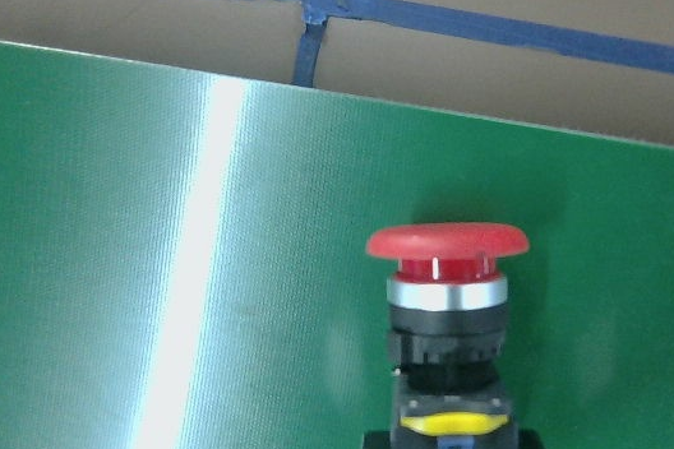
Not the length, the width: how wide is the red-capped button?
=> about 1.5cm
The red-capped button: how long?
=> about 4.0cm
the depth at the red-capped button?
=> about 14.4cm
